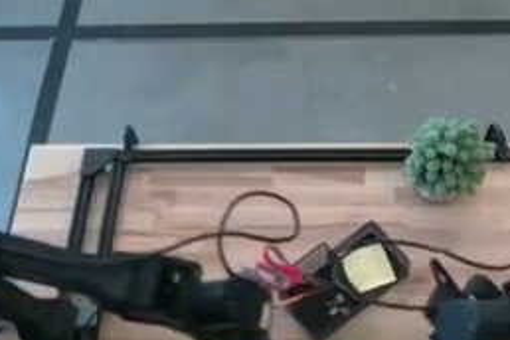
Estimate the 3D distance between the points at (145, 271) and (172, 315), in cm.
5.9
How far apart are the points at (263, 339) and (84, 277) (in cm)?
23.6
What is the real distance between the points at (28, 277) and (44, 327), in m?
0.23
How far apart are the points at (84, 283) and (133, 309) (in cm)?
6.0
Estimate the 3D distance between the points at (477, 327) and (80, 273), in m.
0.45
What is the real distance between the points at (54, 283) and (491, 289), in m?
0.56
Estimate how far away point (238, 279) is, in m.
0.73
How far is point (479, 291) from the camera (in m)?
0.87
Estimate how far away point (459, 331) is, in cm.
72.4
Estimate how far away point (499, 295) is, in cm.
89.1
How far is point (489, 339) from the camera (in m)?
0.72
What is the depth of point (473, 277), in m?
0.90
